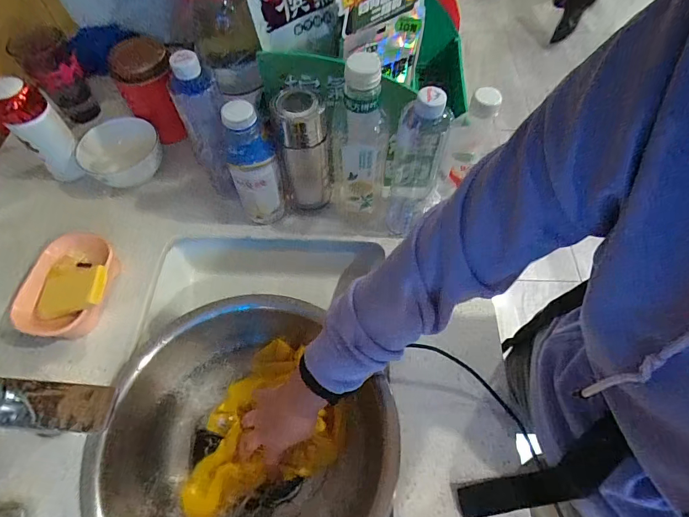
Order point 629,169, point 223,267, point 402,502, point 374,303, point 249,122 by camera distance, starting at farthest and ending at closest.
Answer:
point 223,267
point 249,122
point 402,502
point 374,303
point 629,169

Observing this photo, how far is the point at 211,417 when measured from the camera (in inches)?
21.54

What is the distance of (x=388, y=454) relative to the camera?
459 mm

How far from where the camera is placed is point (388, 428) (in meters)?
0.475

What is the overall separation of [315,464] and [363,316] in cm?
28.2

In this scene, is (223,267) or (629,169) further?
(223,267)

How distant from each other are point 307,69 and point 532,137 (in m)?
0.322

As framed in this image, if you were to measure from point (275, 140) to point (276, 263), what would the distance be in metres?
0.227

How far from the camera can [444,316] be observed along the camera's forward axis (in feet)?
1.156

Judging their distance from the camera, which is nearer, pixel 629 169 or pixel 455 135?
pixel 629 169

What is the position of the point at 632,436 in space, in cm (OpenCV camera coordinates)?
(20.7, 12.8, 27.9)

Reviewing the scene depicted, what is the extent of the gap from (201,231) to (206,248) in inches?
1.27

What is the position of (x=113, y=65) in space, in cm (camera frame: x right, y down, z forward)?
(-35.2, -29.4, 59.4)

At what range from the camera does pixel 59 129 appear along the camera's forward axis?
595 mm

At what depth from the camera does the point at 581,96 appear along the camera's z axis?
0.213 m

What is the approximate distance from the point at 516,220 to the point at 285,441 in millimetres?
373

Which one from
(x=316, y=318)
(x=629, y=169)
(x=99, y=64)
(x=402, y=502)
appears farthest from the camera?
(x=99, y=64)

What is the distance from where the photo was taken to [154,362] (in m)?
0.557

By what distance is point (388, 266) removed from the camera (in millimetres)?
357

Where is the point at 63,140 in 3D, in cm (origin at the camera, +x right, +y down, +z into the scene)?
(-43.4, -18.2, 60.1)

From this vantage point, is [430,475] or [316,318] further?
[316,318]

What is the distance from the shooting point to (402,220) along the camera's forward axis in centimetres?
61.5

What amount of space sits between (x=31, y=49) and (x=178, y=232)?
38.3 centimetres
